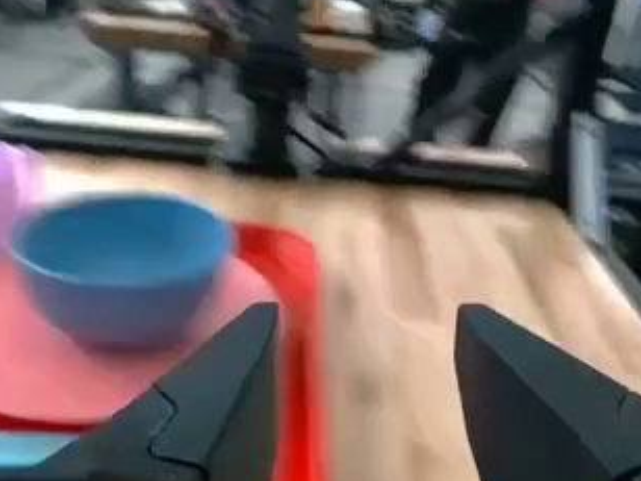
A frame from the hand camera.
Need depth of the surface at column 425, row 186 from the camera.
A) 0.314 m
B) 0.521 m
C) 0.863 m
C
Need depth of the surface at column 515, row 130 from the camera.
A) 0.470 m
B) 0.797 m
B
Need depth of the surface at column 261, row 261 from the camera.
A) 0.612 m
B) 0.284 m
A
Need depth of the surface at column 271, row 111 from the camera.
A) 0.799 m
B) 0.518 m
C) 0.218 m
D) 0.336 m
A
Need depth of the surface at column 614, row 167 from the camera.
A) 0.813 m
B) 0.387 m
A
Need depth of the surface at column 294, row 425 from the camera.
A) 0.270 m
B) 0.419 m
B
